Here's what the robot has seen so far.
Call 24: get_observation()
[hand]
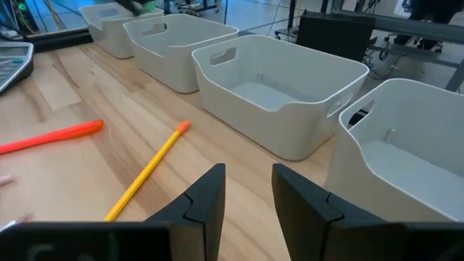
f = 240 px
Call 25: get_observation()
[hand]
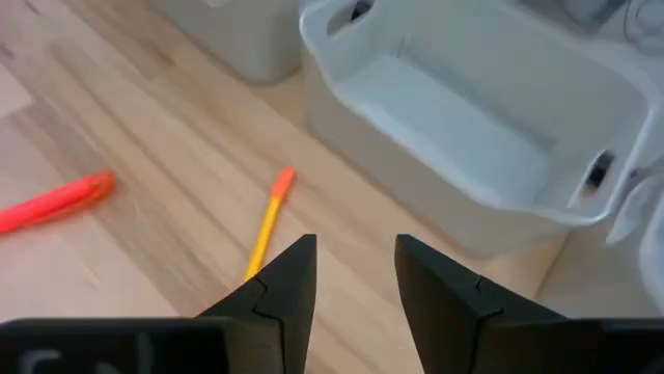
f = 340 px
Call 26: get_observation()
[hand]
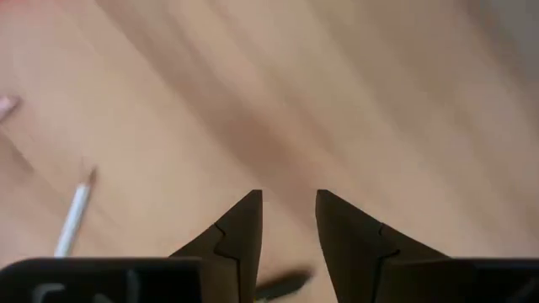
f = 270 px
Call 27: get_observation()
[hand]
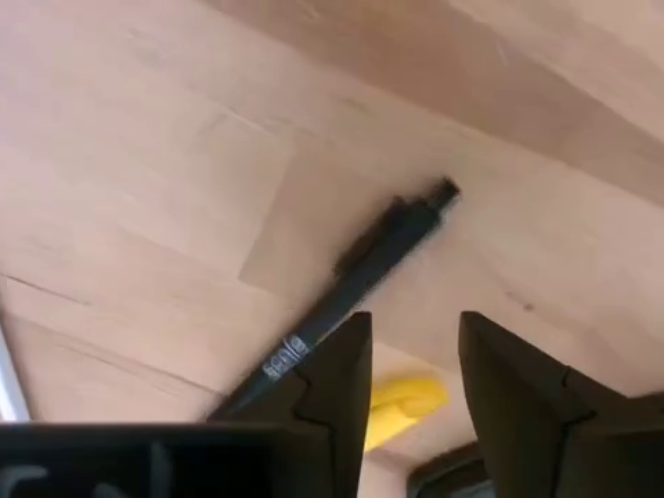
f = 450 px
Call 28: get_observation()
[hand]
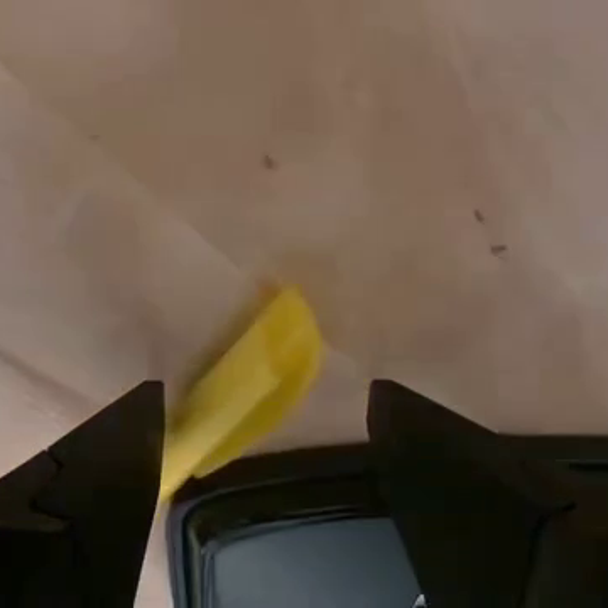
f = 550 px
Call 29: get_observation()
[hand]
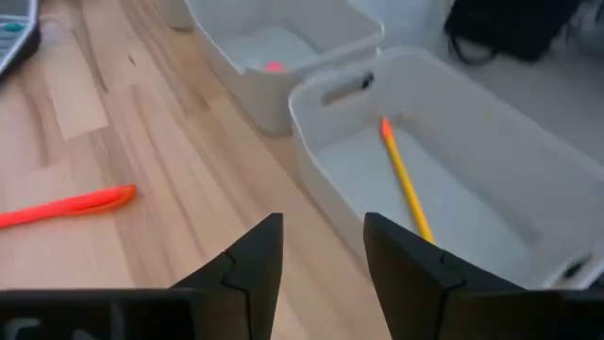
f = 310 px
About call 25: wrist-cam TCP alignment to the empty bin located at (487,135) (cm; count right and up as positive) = (12.0, 0.0)
